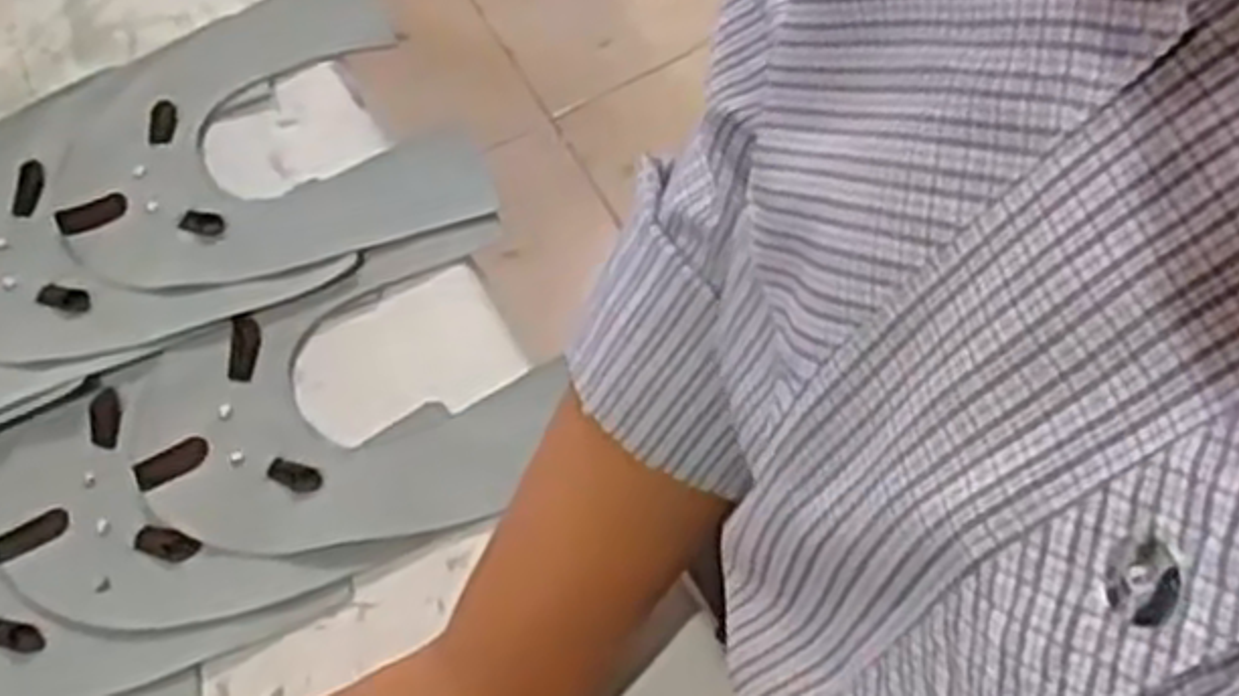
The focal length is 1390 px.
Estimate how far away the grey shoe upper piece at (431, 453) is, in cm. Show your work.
Opposite edges: (200, 542), (562, 365)
Real size ~ 15.2 cm
Size in pixels = sqrt((562 - 200)**2 + (542 - 365)**2) = 403 px
Depth = focal length * real size / size in pixels = 1390 * 15.2 / 403 = 52.4 cm
